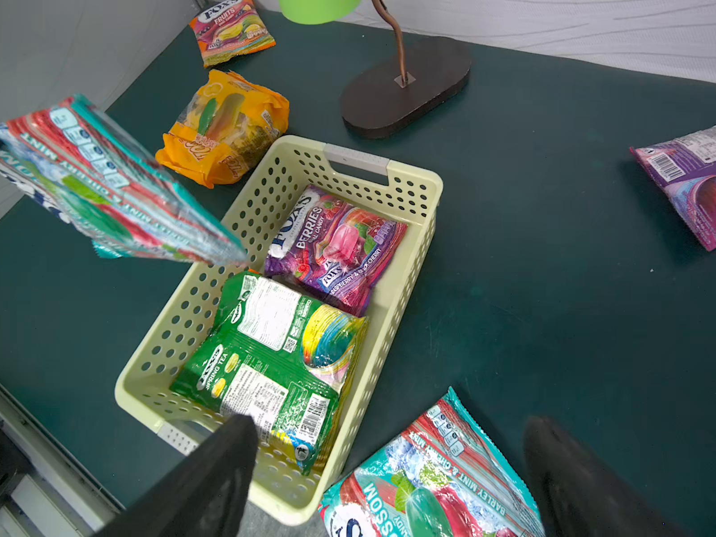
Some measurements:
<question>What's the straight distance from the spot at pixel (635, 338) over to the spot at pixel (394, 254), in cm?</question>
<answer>The spot at pixel (394, 254) lies at a distance from the spot at pixel (635, 338) of about 26.0 centimeters.</answer>
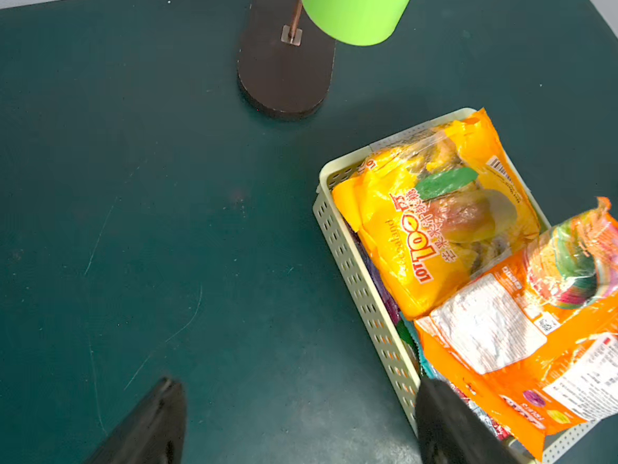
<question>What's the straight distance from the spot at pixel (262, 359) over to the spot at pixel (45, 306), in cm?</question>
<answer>The spot at pixel (45, 306) lies at a distance from the spot at pixel (262, 359) of about 20.8 centimeters.</answer>
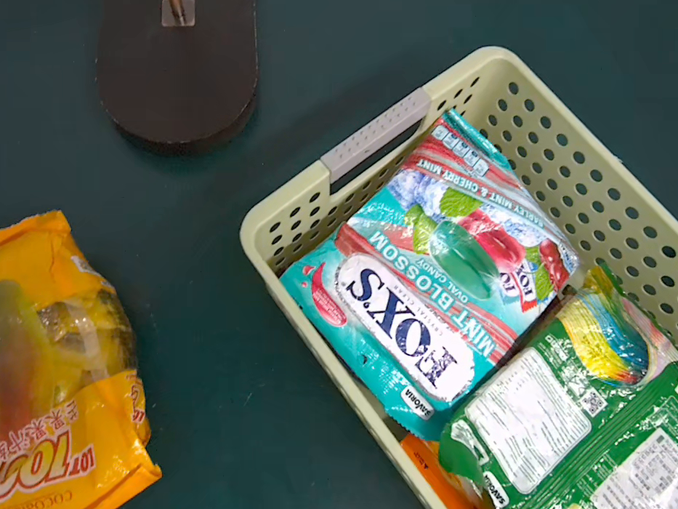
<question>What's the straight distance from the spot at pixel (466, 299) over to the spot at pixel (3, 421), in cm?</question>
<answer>The spot at pixel (3, 421) lies at a distance from the spot at pixel (466, 299) of about 26.4 centimeters.</answer>
